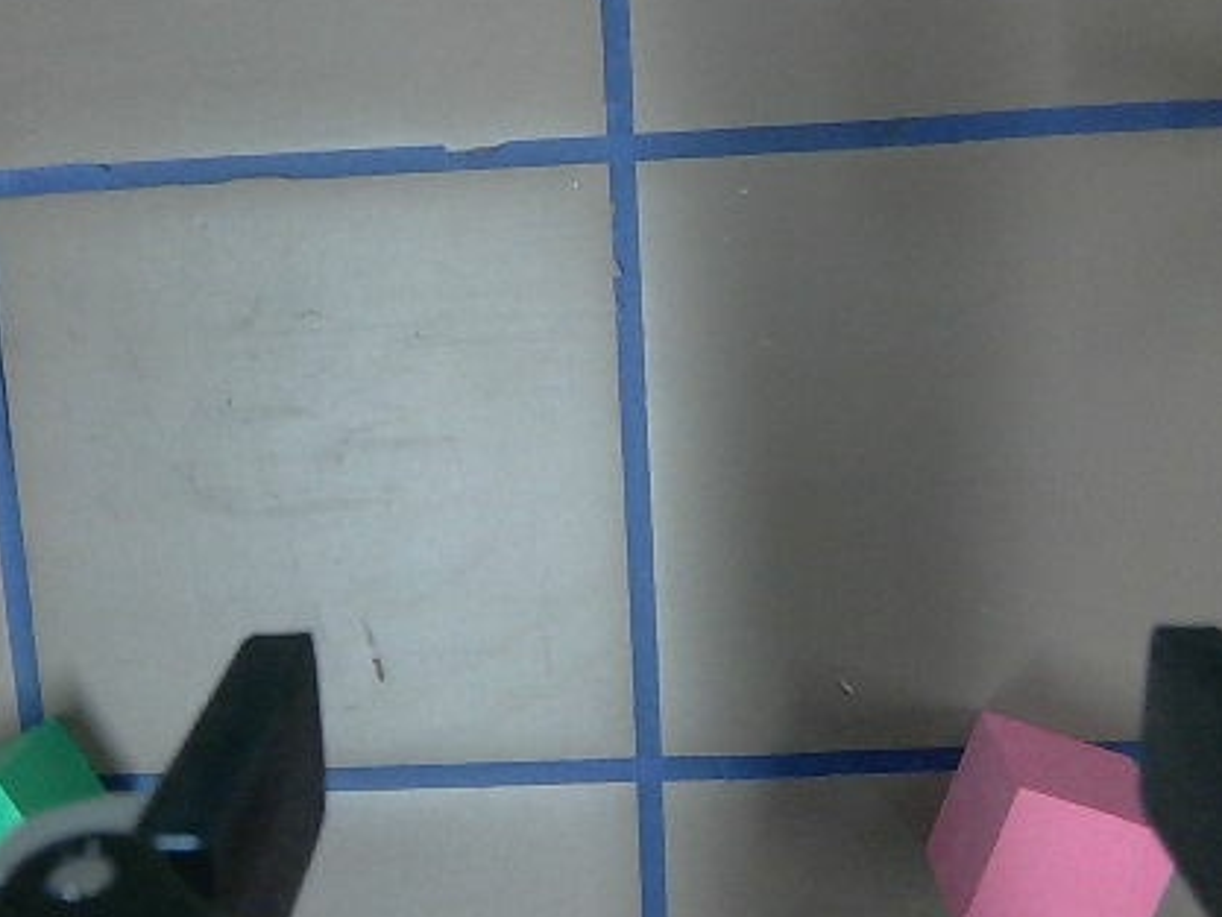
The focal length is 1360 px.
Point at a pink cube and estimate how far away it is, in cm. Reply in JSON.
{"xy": [1053, 865], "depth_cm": 45.9}
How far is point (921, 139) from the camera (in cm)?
48.2
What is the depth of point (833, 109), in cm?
48.2
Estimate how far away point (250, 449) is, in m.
0.51
